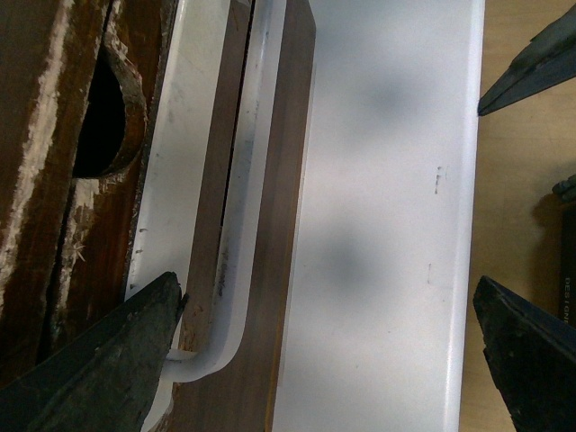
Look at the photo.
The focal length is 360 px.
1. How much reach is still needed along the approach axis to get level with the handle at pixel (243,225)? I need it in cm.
1.7
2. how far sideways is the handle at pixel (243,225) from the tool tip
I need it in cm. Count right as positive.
-2.4
